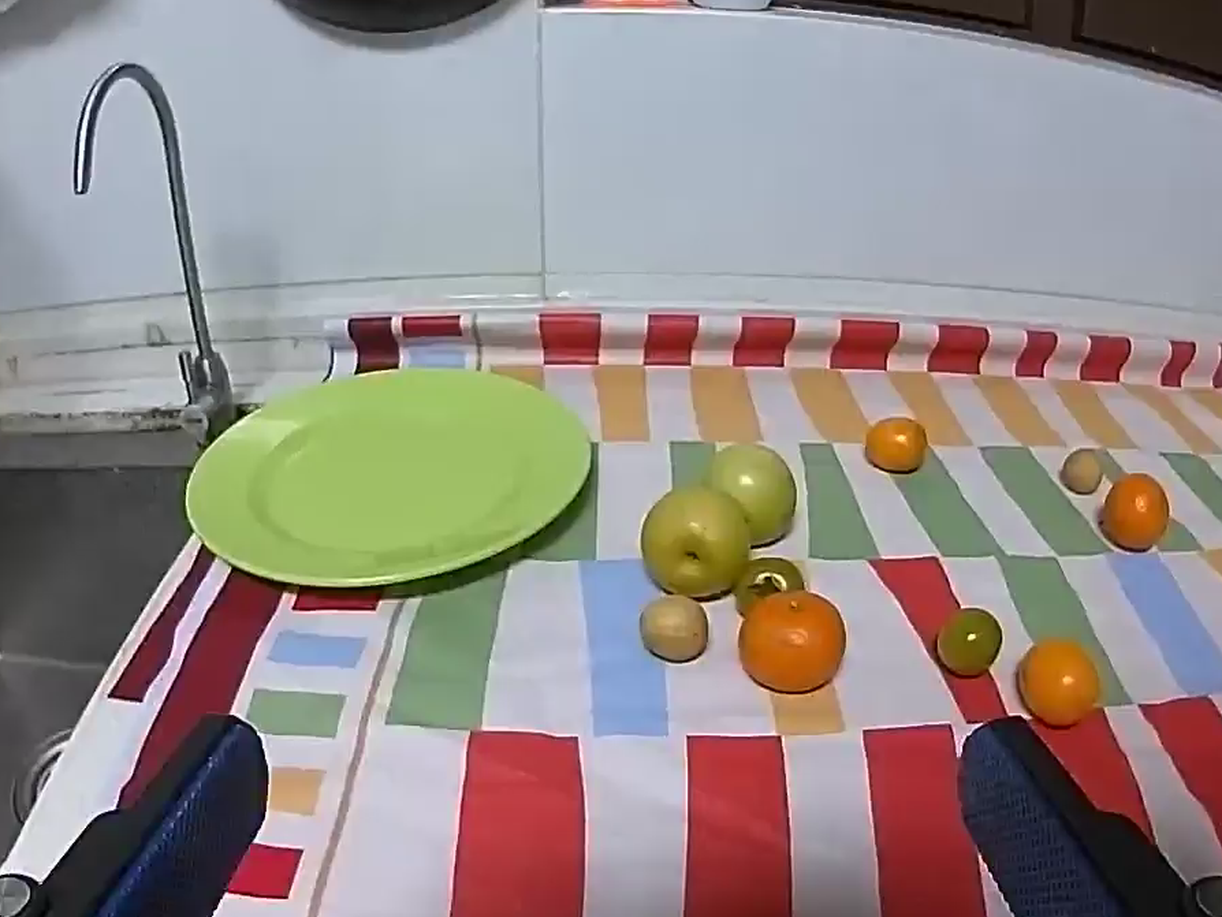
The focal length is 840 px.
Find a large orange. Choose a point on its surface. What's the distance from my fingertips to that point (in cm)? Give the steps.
Where the fingertips would meet: pixel (610, 702), depth ≈ 13.1 cm
Large orange: pixel (793, 637), depth ≈ 30.9 cm
Ahead = object depth - fingertip depth = 30.9 - 13.1 = 17.8 cm
Right of the fingertips ≈ 6.9 cm
Down from the fingertips ≈ 2.3 cm
Distance = sqrt(ahead^2 + right^2 + down^2) = sqrt(17.8^2 + 6.9^2 + 2.3^2) = 19.2 cm
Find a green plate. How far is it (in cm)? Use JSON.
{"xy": [390, 476], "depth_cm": 44.8}
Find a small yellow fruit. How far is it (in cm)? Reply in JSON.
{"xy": [671, 625], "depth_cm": 32.8}
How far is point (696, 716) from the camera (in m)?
0.310
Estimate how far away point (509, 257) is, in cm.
56.6
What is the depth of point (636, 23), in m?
0.482
